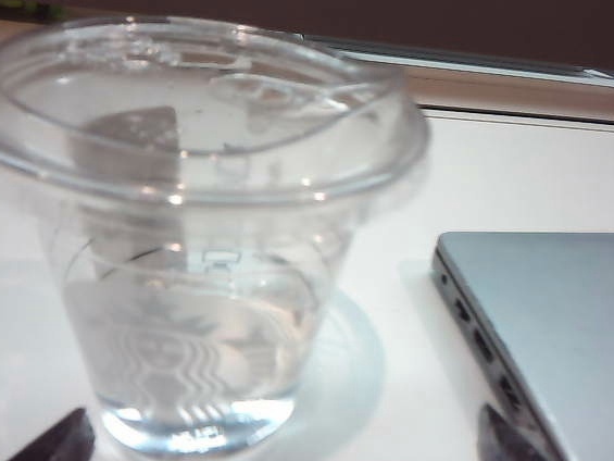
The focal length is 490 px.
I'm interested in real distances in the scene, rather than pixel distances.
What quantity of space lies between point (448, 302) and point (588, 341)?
0.06 meters

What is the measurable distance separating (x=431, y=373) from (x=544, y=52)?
0.50 meters

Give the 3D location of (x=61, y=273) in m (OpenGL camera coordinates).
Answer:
(-0.097, -0.017, -0.201)

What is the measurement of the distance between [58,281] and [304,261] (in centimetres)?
10.1

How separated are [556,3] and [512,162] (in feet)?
0.88

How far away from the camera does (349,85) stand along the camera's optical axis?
0.45 meters

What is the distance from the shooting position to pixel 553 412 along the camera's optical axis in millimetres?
151

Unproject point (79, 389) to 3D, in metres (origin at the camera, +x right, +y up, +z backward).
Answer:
(-0.072, -0.050, -0.161)

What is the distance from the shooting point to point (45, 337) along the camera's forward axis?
17.6 centimetres

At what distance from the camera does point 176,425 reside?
0.505 ft

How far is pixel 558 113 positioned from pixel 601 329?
1.193ft

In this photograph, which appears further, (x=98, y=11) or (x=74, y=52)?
(x=98, y=11)

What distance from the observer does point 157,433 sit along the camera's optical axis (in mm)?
151

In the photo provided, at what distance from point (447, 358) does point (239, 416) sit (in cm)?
8.4

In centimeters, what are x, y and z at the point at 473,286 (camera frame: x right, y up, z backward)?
(6.7, -2.3, -19.8)

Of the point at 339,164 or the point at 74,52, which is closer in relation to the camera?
the point at 339,164

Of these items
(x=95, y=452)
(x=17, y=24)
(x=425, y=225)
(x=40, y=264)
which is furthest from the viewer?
(x=17, y=24)

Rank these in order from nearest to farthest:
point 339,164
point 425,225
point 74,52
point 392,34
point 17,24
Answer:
1. point 425,225
2. point 339,164
3. point 74,52
4. point 17,24
5. point 392,34

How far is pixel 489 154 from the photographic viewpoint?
0.37 metres

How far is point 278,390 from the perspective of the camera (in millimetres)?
170

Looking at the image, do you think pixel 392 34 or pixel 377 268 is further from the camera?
pixel 392 34

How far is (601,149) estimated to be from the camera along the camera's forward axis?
418 mm

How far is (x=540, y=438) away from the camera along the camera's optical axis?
0.493ft
